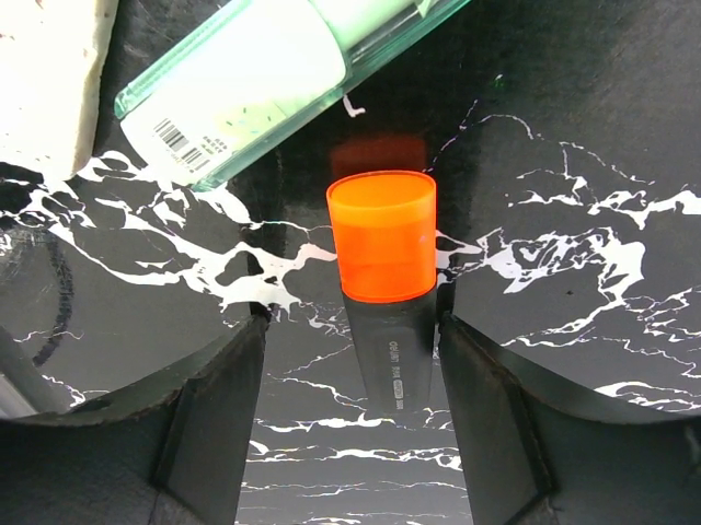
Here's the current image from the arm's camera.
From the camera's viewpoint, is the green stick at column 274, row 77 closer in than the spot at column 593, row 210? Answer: yes
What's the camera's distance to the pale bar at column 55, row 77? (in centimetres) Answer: roughly 8 centimetres
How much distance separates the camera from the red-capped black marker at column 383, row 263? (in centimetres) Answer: roughly 11 centimetres
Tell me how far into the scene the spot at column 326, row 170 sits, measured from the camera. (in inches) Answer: roughly 4 inches
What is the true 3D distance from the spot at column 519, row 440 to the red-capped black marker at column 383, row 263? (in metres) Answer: roughly 0.05 metres
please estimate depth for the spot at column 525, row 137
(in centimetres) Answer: roughly 10 centimetres
